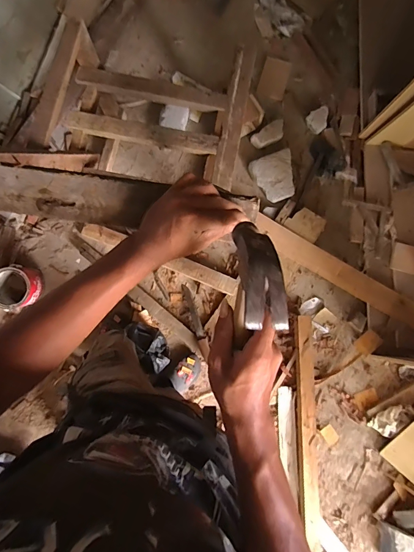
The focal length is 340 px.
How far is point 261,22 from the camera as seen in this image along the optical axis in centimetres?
155.7

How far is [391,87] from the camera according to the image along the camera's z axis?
1.362 metres

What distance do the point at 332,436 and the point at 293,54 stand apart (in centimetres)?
165.3

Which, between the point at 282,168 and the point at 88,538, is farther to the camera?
the point at 282,168

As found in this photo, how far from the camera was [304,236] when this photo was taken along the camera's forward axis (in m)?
1.469

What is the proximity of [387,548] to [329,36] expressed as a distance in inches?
82.04

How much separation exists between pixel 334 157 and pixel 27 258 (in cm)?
138.8

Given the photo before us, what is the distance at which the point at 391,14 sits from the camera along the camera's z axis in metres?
1.466

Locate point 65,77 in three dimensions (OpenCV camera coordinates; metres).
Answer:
(-0.407, -0.574, 0.930)

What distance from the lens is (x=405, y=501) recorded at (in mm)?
1367

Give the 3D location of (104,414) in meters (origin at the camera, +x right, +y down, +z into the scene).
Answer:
(-0.144, 0.194, 0.489)

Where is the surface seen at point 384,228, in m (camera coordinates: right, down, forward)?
(0.733, -0.201, 1.454)

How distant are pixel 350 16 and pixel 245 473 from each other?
1908mm

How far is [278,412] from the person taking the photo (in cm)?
139.2

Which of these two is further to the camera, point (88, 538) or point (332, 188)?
point (332, 188)

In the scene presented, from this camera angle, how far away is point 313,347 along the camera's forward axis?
4.624 ft

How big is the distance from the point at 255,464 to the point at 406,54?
1651mm

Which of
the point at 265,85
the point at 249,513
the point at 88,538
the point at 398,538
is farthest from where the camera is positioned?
the point at 265,85

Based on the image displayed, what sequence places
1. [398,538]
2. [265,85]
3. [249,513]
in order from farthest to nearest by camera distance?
1. [265,85]
2. [398,538]
3. [249,513]

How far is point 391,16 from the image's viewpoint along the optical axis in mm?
1458

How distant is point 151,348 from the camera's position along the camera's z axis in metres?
1.233

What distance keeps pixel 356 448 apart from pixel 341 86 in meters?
1.524

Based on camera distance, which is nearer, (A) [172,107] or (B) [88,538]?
(B) [88,538]
